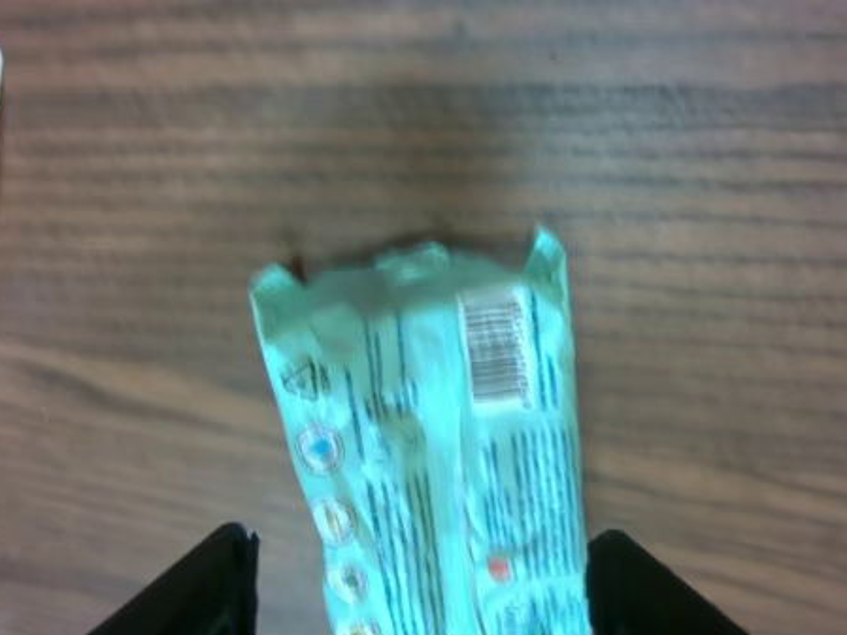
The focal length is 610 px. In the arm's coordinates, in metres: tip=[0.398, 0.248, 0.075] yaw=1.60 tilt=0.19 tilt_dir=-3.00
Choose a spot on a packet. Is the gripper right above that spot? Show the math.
Packet: pixel (425, 415)
Where the gripper would land: (443, 431)
Error right in the picture ≈ -0.004 m
Error up in the picture ≈ 0.004 m
Picture right, in the arm's axes = (cos(yaw), sin(yaw)) = (cos(1.60), sin(1.60)) = (-0.029, 1.000)
Picture up, in the arm's axes = (-sin(yaw), cos(yaw)) = (-1.000, -0.029)
Move = error right · picture right + error up · picture up = -0.004 · (-0.029, 1.000) + 0.004 · (-1.000, -0.029) = (-0.004, -0.004) m
Target = tip + move = (0.398, 0.248) + (-0.004, -0.004) = (0.394, 0.244) m
Distance to move = √((-0.004)² + (-0.004)²) = 0.006 m
Lined up (within 0.02 m)? 0.006 < 0.02, so yes
